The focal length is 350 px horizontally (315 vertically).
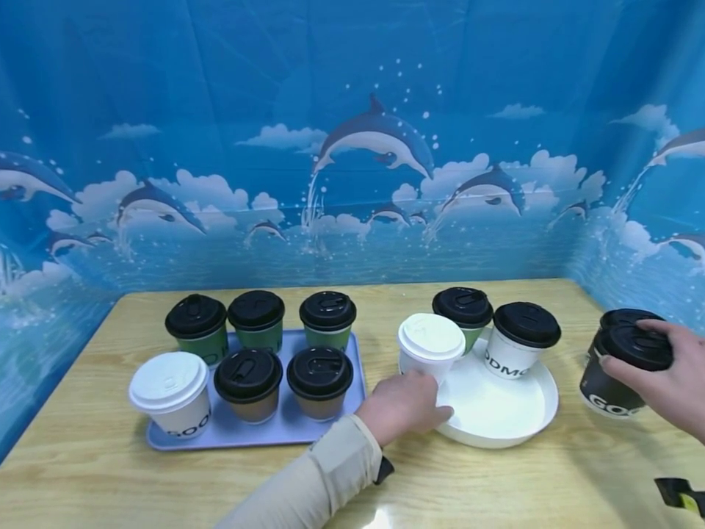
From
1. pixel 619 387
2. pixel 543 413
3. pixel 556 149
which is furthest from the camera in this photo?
pixel 556 149

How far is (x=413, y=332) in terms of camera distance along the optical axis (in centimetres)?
48.2

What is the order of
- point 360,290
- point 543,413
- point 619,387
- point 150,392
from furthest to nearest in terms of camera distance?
1. point 360,290
2. point 543,413
3. point 619,387
4. point 150,392

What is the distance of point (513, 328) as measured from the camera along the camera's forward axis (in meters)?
0.499

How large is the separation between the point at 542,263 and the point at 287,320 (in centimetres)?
56.3

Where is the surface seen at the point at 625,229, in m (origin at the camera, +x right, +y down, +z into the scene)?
(0.478, -0.067, 0.645)

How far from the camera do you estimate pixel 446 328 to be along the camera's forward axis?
491 millimetres

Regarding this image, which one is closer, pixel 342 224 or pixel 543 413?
pixel 543 413

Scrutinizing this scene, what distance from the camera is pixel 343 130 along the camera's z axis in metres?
0.531

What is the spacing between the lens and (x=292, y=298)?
73.0cm

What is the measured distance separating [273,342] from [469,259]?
0.444m

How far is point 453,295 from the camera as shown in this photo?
54.6cm

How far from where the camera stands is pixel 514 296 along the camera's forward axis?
75.3cm

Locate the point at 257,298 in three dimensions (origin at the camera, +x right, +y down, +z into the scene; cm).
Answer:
(-15.0, 6.0, 53.8)

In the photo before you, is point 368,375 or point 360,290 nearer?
point 368,375

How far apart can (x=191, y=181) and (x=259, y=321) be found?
0.278 metres

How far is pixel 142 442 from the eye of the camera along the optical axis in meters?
0.461

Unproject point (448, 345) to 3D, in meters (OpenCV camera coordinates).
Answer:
(0.126, 0.119, 0.470)

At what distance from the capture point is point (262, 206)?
60.1cm

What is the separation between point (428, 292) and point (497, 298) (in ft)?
0.448

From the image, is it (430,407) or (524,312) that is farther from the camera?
(524,312)

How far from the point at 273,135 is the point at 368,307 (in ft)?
1.301

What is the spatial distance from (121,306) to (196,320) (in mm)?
299
